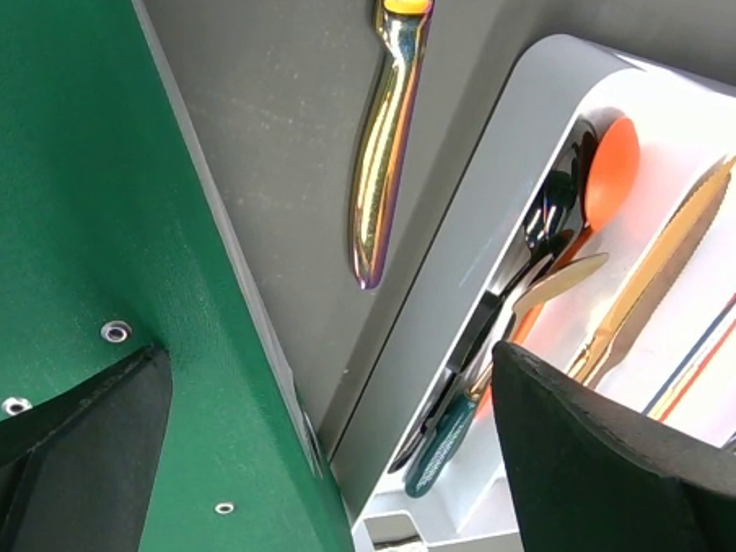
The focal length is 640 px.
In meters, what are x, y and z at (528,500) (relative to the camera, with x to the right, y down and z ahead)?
(0.030, 0.043, 0.123)

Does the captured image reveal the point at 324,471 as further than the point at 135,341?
Yes

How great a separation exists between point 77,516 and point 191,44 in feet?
0.452

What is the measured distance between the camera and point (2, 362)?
13.6 cm

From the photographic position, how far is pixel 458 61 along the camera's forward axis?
0.727ft

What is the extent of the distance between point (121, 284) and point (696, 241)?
291 mm

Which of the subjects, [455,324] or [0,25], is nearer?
[0,25]

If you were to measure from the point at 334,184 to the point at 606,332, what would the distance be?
188mm

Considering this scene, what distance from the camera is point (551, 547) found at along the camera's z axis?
0.362ft

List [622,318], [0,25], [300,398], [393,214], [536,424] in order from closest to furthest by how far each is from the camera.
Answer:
[0,25] < [536,424] < [393,214] < [300,398] < [622,318]

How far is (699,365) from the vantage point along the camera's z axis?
0.410 meters

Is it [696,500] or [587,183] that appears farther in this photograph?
[587,183]

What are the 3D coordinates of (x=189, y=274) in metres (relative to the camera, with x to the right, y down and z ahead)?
(-0.039, 0.000, 0.138)

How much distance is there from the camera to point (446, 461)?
1.160 feet

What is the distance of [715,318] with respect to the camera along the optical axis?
37.7 centimetres

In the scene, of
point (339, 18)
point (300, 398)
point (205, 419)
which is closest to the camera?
point (205, 419)

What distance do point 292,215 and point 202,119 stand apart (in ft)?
0.166

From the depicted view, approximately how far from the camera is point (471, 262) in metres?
0.246

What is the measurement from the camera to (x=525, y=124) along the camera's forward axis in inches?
8.83

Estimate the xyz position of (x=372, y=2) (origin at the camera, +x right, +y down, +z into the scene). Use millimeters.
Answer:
(1, -85, 197)

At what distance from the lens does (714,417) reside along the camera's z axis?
43.0 centimetres

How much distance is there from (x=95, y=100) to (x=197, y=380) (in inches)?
2.97
